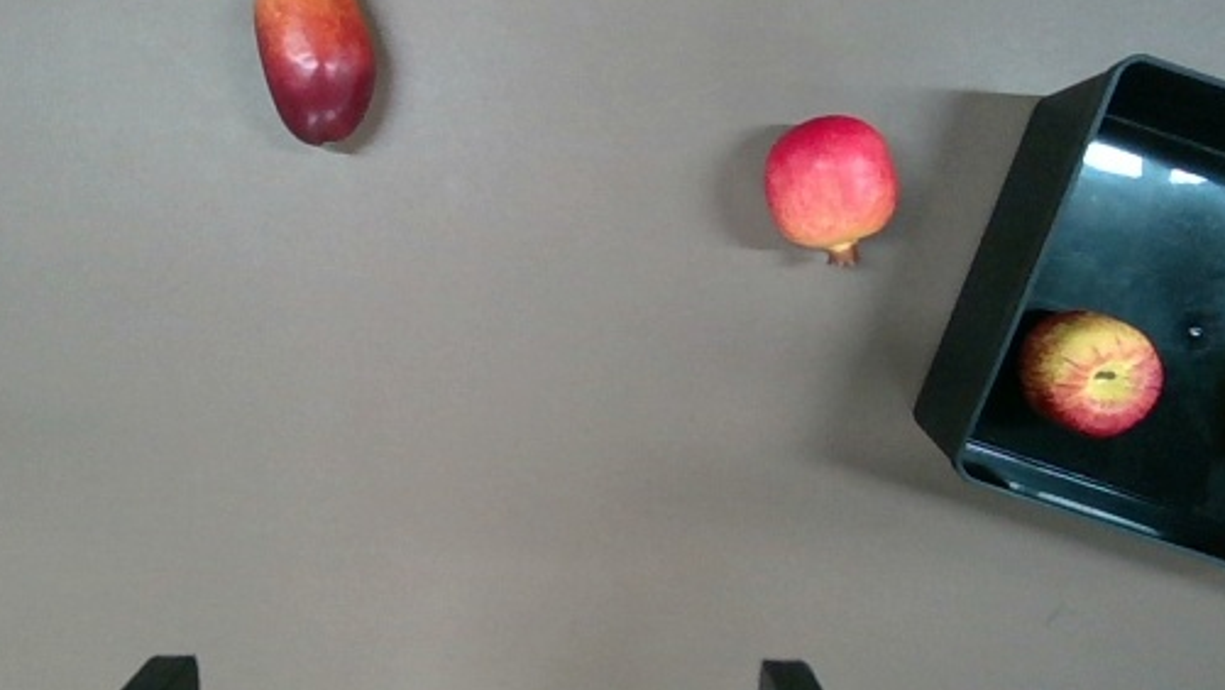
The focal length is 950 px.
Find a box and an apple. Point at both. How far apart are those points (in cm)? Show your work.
Box: pixel (1008, 280), depth ≈ 53.8 cm
Apple: pixel (1089, 373), depth ≈ 55.0 cm
Difference across the image ≈ 7.6 cm
Depth difference = 55.0 - 53.8 = 1.2 cm
Total distance = sqrt(difference across the image^2 + depth difference^2) = sqrt(7.6^2 + 1.2^2) = 7.7 cm
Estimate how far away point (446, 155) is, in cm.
60.9
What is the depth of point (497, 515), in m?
0.647
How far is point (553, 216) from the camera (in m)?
0.611
